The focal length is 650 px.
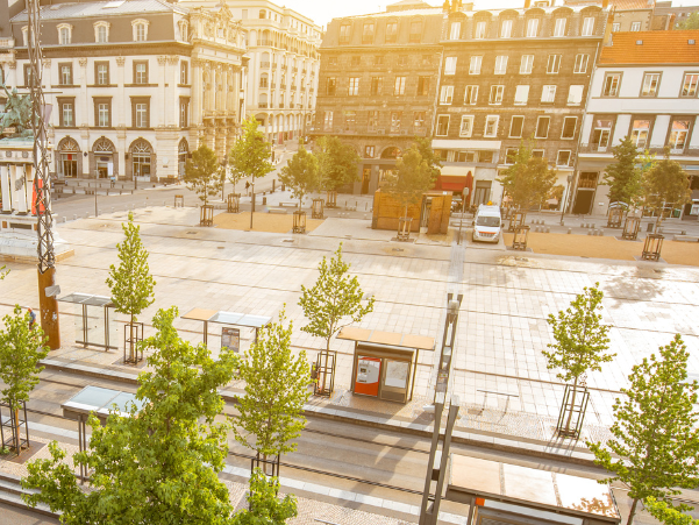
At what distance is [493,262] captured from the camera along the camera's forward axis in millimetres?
35820

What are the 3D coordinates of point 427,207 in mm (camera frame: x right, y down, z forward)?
(4188, -3302, 42132)

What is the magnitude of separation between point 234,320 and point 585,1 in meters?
40.7

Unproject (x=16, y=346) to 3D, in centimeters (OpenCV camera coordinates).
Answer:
(-706, 183, 1263)

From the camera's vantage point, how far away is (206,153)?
141ft

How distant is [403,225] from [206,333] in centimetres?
2403

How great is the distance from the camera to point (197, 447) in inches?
326

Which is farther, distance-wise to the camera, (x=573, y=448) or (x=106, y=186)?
(x=106, y=186)

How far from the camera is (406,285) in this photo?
30.1 meters

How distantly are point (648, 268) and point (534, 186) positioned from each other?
8688 millimetres

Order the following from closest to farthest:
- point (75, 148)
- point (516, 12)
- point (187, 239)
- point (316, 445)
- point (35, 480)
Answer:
1. point (35, 480)
2. point (316, 445)
3. point (187, 239)
4. point (516, 12)
5. point (75, 148)

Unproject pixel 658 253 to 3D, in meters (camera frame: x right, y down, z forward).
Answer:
(14.40, -0.46, 37.89)

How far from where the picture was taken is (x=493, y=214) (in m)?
41.6

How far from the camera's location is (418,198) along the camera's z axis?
134 feet

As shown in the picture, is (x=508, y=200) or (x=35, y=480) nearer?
(x=35, y=480)

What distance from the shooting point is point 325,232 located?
40.6m

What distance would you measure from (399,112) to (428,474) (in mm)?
46301

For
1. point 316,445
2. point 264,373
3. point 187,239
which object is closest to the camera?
point 264,373

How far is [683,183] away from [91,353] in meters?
35.7

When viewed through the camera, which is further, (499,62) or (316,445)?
(499,62)

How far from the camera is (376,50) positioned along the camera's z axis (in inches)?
2109

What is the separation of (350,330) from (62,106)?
5196 centimetres

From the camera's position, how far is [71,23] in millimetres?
56535
